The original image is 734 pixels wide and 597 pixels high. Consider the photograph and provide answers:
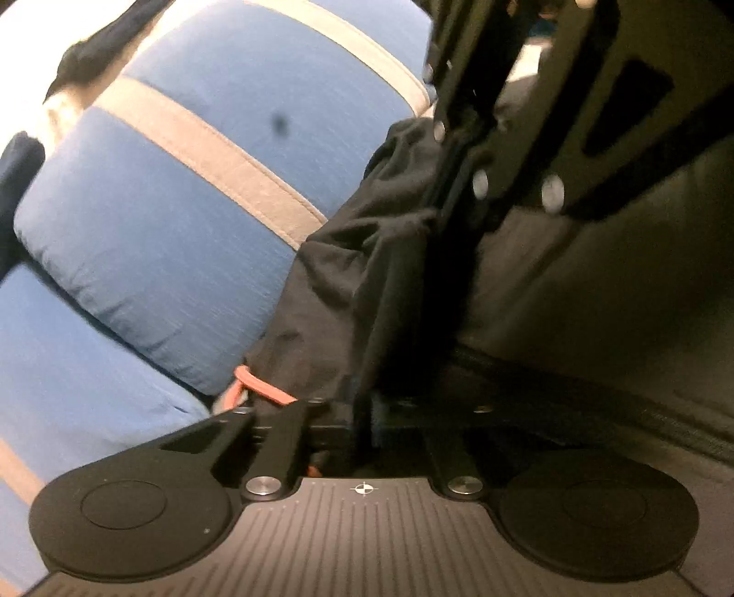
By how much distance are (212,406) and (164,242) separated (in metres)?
0.150

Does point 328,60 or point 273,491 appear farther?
point 328,60

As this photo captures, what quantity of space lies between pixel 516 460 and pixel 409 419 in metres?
0.033

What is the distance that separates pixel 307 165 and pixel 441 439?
0.302 m

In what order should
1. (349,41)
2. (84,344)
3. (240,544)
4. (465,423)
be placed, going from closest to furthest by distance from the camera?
(240,544) → (465,423) → (84,344) → (349,41)

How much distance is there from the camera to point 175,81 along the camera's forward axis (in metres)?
0.242

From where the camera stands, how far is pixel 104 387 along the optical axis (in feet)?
0.707

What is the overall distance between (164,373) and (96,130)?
254 millimetres

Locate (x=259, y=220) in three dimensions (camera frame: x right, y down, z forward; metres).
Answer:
(-0.095, -0.078, 0.293)

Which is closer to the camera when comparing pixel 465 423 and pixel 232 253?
pixel 465 423

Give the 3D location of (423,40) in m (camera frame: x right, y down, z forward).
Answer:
(0.074, -0.328, 0.320)

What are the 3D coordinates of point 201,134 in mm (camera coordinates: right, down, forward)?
(-154, -164, 267)

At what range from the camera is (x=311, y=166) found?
316mm

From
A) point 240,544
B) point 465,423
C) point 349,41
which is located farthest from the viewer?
point 349,41

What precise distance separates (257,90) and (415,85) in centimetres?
17.3

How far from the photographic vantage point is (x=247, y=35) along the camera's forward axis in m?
0.249

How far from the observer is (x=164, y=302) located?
0.247 m

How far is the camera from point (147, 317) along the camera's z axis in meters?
0.237

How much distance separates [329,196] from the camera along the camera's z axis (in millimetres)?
331

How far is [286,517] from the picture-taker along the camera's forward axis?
0.171 feet

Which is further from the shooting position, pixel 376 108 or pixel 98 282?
pixel 376 108

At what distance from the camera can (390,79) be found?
306mm

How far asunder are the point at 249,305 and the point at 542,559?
0.923 feet
